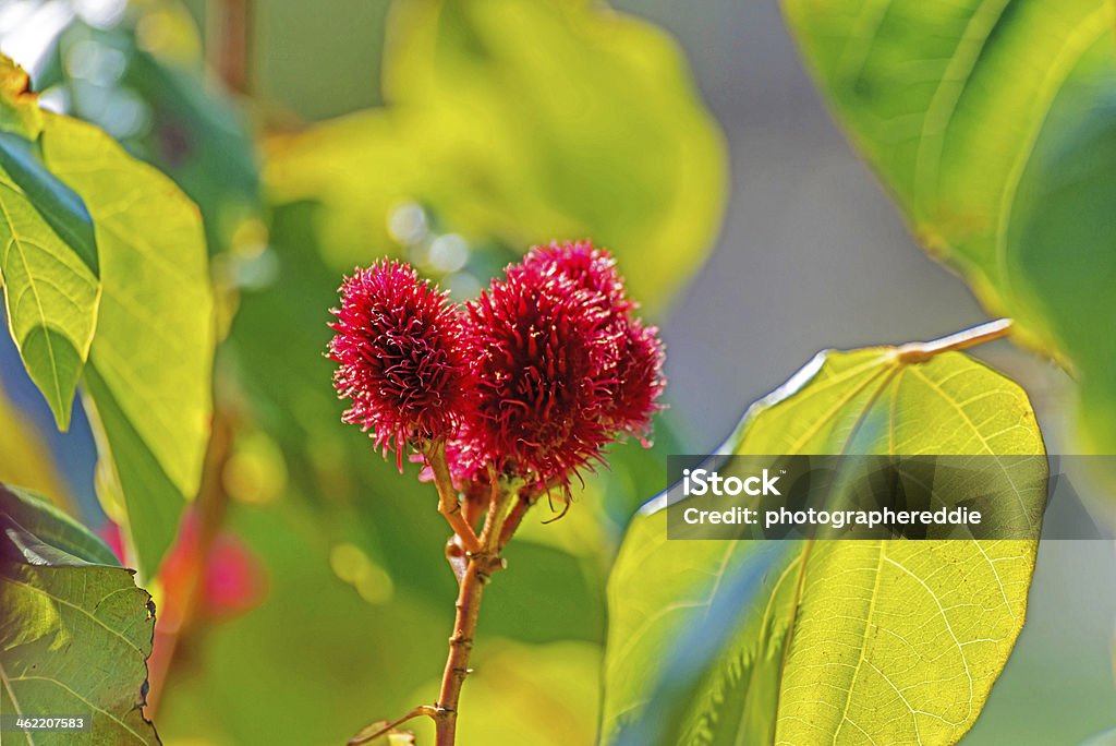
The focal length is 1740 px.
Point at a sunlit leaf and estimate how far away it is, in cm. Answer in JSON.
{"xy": [144, 334], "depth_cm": 41.6}
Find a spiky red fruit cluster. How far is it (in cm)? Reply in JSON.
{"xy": [523, 371], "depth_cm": 34.0}
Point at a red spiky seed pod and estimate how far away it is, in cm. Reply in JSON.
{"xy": [537, 376], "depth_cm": 33.9}
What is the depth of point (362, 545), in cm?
53.5
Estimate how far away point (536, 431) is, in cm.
33.8
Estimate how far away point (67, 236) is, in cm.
35.8
